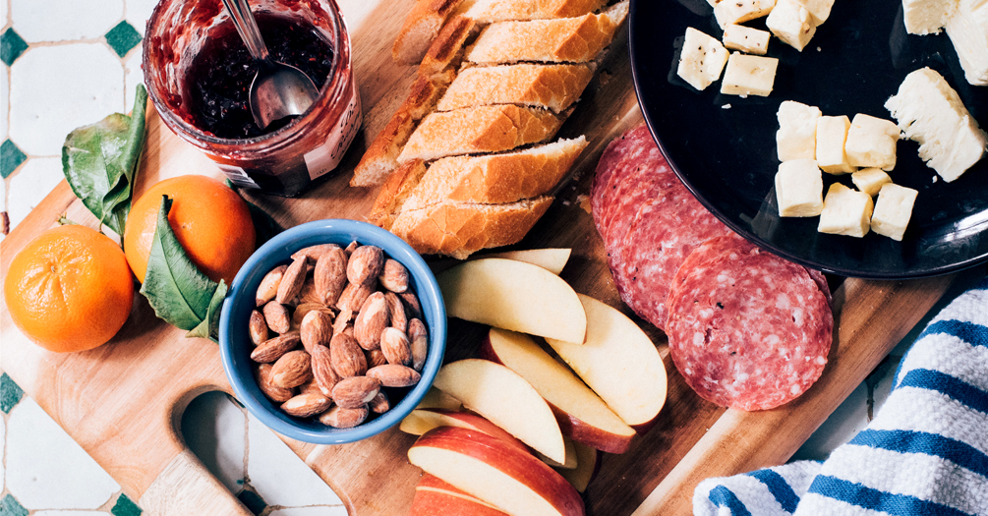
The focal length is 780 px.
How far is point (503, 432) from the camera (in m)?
0.367
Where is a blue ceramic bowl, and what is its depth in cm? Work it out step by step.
Position in the image: (245, 305)
Edge pixels: (229, 379), (431, 271)
Span in the image = sqrt((431 - 229)^2 + (379 - 271)^2) = 229 px
Actual span ≈ 10.0 cm
Distance = focal length * actual span / span in the image = 780 * 10.0 / 229 = 34.1 cm
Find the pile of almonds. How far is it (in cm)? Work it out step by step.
Position in the image: (337, 333)
Edge pixels: (300, 416), (375, 246)
Span in the image = sqrt((375 - 300)^2 + (416 - 246)^2) = 186 px
Actual span ≈ 8.1 cm
Distance = focal length * actual span / span in the image = 780 * 8.1 / 186 = 34.0 cm
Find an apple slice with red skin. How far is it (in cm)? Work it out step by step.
Position in the image: (559, 391)
Edge pixels: (490, 330), (626, 449)
Span in the image = sqrt((626 - 490)^2 + (449 - 330)^2) = 181 px
Actual span ≈ 8.6 cm
Distance = focal length * actual span / span in the image = 780 * 8.6 / 181 = 37.1 cm
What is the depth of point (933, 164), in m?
0.347
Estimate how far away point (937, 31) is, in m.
0.352
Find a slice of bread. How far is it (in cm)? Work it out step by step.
Position in the image: (495, 176)
Edge pixels: (394, 203), (586, 144)
Span in the image = sqrt((586 - 394)^2 + (203 - 144)^2) = 201 px
Actual span ≈ 9.4 cm
Distance = focal length * actual span / span in the image = 780 * 9.4 / 201 = 36.5 cm
